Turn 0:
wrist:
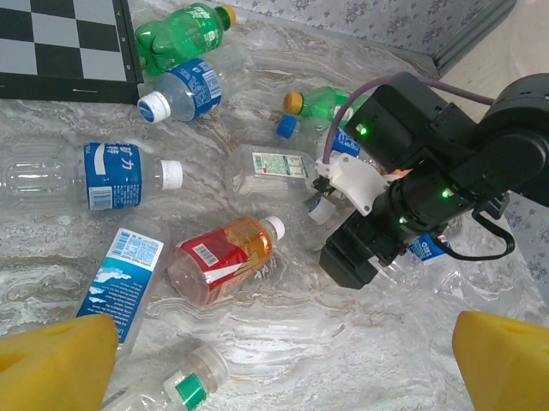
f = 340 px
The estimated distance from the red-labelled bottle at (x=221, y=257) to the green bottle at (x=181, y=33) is eleven inches.
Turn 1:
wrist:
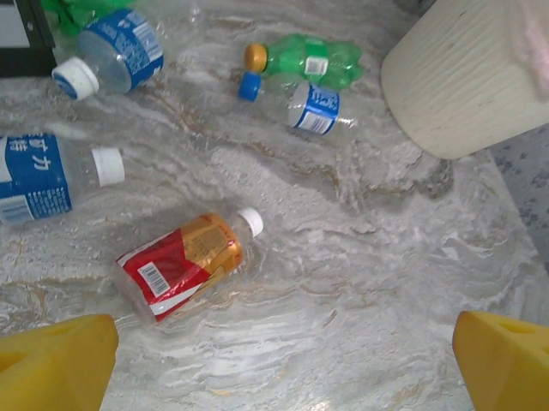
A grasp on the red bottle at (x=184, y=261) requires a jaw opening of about two inches.
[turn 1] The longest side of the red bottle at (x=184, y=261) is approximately five inches.
